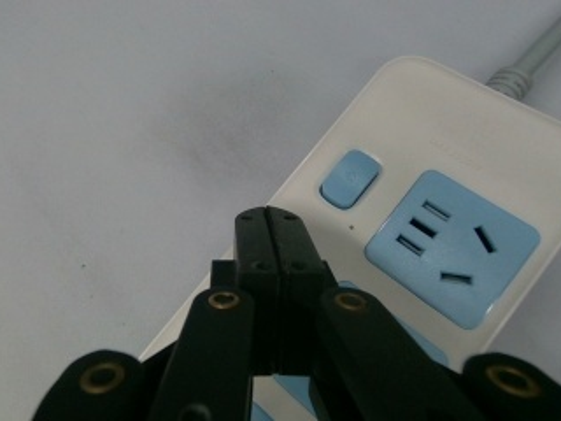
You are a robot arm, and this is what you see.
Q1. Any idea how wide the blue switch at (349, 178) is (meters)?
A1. 0.012 m

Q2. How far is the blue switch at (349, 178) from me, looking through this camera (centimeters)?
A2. 11.6 cm

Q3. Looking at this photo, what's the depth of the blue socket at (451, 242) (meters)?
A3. 0.105 m

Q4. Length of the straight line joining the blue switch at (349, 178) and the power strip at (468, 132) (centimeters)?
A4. 3.7 cm

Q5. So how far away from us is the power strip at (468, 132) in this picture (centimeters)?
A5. 11.3 cm

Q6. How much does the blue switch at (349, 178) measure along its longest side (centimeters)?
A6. 1.9 cm

